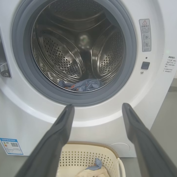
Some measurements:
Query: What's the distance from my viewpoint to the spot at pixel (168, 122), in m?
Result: 0.760 meters.
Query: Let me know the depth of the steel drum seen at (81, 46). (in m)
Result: 0.620 meters.
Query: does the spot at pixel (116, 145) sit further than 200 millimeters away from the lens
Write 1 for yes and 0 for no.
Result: 1
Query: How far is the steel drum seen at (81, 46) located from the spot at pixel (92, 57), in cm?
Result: 7.5 centimeters.
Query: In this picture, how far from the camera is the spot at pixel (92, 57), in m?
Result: 0.644 meters.
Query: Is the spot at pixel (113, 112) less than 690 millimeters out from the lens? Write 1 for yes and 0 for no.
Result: 1
